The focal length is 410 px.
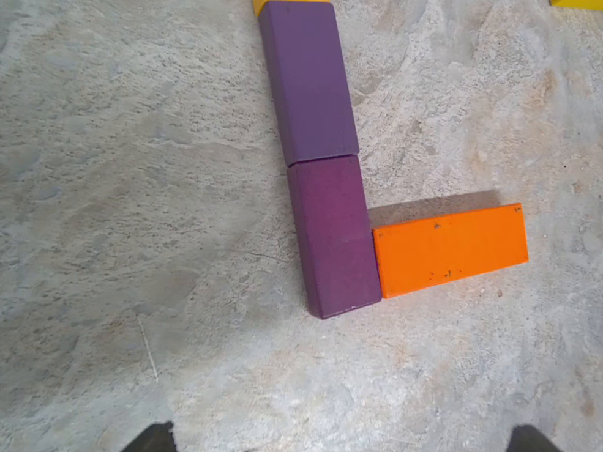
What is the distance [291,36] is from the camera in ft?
0.516

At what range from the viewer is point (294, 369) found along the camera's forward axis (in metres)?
0.169

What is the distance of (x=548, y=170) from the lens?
220 mm

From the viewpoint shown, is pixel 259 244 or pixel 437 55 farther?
pixel 437 55

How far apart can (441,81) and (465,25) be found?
0.035 meters

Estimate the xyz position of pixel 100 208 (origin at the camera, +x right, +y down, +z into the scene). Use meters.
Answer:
(-0.067, -0.006, 0.148)

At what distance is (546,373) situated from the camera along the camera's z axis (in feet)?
0.703

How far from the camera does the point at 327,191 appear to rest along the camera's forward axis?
0.161 meters

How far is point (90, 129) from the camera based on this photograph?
0.148 meters

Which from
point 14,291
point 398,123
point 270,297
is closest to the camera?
point 14,291

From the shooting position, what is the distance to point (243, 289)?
0.535 feet

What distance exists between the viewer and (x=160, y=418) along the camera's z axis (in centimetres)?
15.3

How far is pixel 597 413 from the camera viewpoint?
8.95 inches

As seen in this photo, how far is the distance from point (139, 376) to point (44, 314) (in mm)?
36

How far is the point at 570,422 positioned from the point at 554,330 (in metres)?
0.049

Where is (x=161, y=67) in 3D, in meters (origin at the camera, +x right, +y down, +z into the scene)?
(-0.051, -0.055, 0.156)

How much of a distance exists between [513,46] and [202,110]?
172 millimetres

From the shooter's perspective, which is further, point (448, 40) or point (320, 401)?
point (448, 40)

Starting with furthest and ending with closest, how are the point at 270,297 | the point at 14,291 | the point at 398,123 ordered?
the point at 398,123
the point at 270,297
the point at 14,291

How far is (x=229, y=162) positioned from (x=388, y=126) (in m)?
0.075

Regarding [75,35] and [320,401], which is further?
[320,401]

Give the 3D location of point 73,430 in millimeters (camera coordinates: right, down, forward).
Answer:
(-72, 61, 145)

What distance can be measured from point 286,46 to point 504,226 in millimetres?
127
